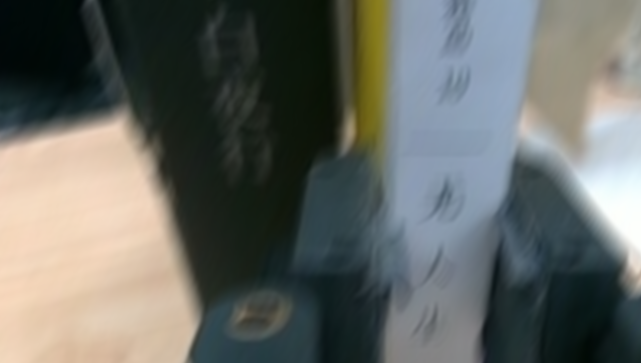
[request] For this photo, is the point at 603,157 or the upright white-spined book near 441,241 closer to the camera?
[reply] The upright white-spined book near 441,241
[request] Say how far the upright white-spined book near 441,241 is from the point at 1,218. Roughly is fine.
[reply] 28 cm
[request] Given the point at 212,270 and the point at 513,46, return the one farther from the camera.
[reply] The point at 212,270
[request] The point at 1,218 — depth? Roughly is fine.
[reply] 33 cm
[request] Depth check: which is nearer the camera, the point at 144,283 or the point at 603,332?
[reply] The point at 603,332
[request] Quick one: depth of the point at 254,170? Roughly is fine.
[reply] 14 cm
